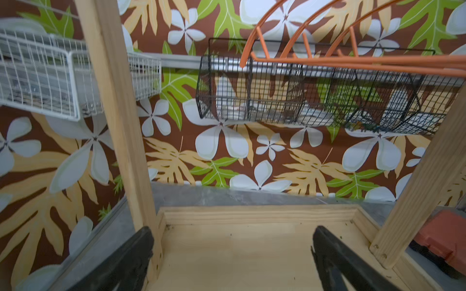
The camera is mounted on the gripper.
Would you say the white basket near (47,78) is less than 9in from the gripper's fingertips?

No

